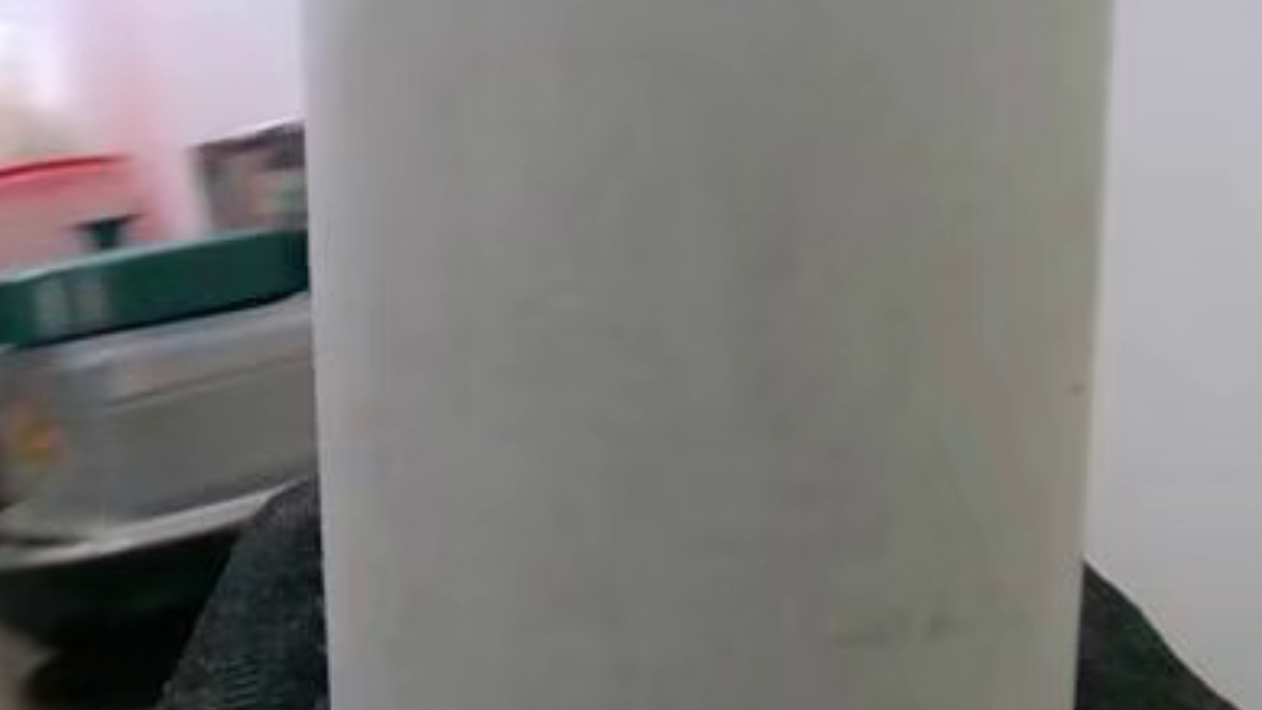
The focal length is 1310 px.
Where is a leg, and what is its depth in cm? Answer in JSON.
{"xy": [712, 468], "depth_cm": 5.3}
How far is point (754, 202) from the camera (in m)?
0.05
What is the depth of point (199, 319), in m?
0.92
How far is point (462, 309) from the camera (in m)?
0.06
